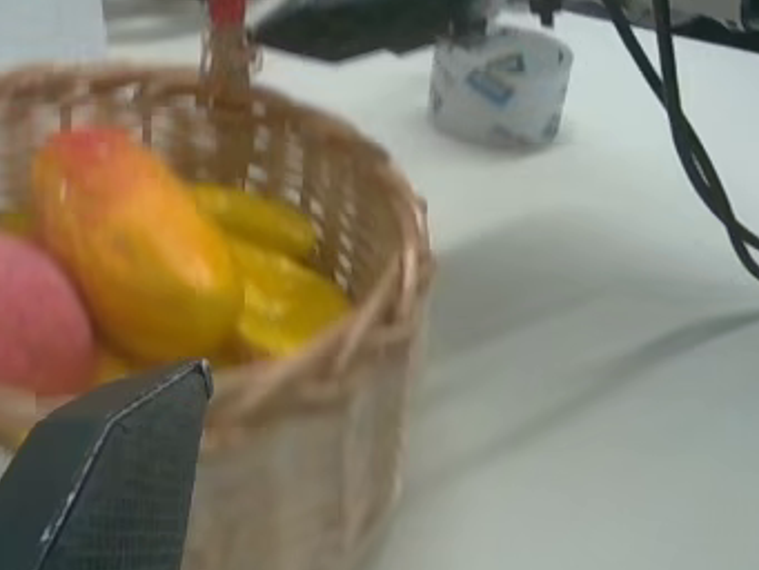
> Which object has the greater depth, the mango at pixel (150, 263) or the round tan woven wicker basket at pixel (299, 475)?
The more distant is the mango.
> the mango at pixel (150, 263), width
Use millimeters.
I'd estimate 45 millimeters.
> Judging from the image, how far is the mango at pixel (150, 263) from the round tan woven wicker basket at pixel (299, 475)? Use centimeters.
They're about 10.2 centimeters apart.
